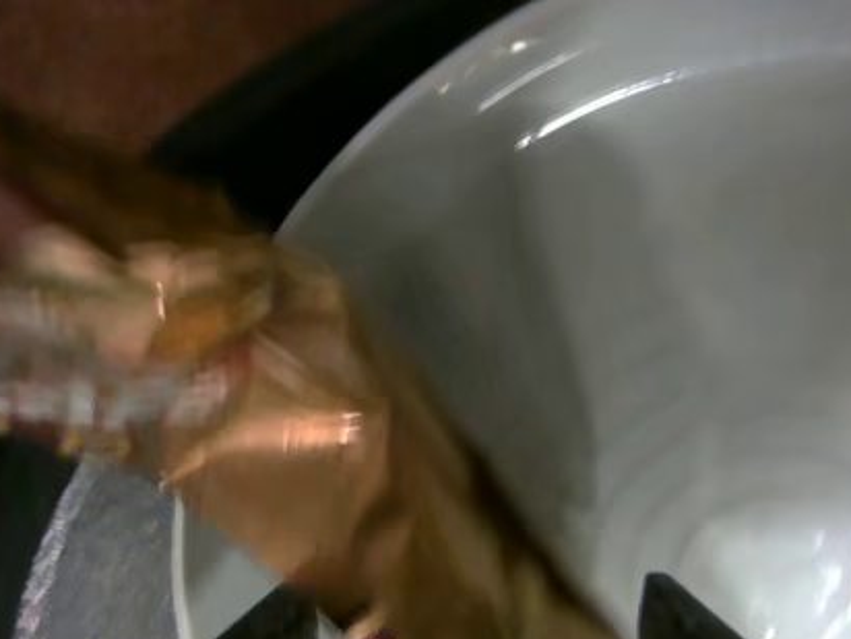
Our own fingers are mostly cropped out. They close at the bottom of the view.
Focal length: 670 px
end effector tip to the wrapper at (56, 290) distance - 66 millimeters
